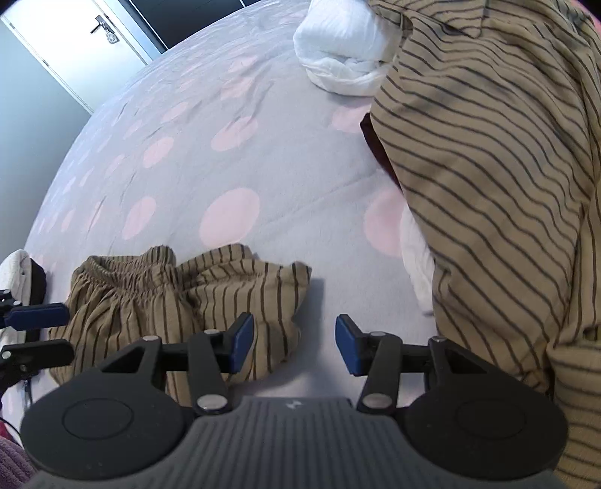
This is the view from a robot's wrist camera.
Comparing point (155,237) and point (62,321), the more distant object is point (155,237).
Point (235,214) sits 275 mm from the camera.
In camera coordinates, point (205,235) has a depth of 277 mm.
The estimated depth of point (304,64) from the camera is 267 mm.
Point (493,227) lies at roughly 124 mm from the camera.
